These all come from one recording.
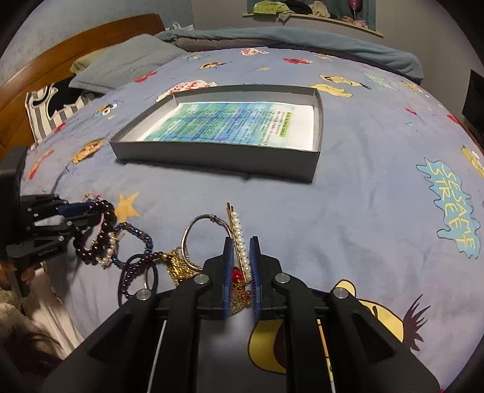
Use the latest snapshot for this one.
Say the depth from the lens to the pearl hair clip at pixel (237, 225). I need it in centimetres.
Around 14.5 centimetres.
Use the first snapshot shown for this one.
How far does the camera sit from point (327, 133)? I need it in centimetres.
Around 22.0 centimetres.
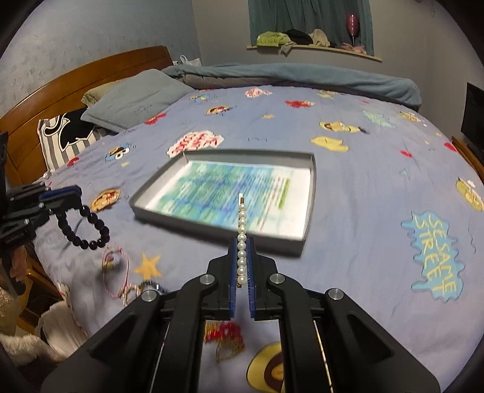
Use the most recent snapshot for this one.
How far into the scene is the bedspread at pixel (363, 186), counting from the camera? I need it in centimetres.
Around 27.4 centimetres.
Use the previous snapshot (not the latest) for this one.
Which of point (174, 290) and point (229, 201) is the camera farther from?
Point (229, 201).
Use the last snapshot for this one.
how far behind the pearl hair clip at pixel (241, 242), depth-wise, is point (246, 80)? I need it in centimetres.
Around 89.8 centimetres.
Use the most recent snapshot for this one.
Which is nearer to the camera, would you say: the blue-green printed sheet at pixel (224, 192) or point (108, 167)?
The blue-green printed sheet at pixel (224, 192).
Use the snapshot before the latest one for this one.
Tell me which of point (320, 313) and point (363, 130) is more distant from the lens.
Point (363, 130).
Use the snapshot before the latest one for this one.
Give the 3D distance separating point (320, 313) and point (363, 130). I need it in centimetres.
Around 26.5 centimetres.
